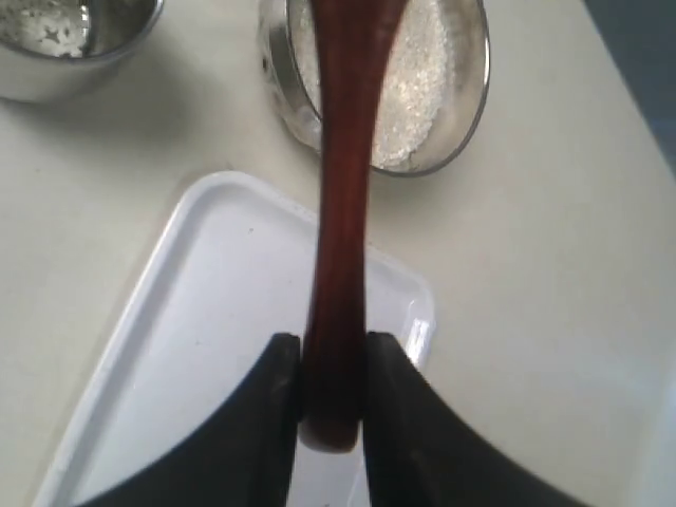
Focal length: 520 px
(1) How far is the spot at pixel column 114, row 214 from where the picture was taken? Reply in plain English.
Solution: From the viewpoint of this photo, the spot at pixel column 114, row 214 is 238 mm away.
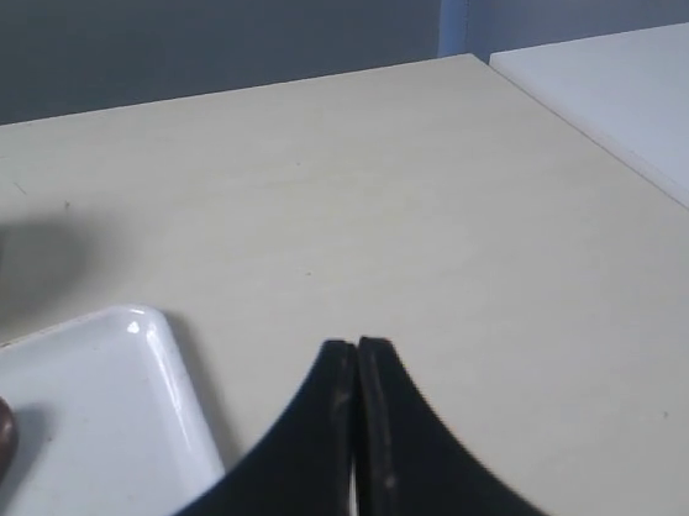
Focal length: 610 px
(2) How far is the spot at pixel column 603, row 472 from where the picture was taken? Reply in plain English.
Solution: From the viewpoint of this photo, the spot at pixel column 603, row 472 is 291 mm away.
